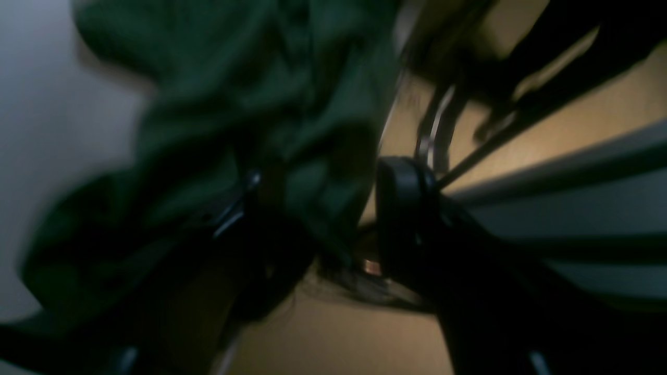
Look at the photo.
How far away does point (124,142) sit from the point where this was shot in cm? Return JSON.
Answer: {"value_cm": 18.5}
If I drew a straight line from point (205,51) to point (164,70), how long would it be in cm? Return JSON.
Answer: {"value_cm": 3.1}
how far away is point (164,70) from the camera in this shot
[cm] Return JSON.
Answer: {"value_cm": 19.5}
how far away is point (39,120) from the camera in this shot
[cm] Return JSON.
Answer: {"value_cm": 18.7}
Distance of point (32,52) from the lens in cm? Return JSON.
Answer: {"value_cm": 19.6}
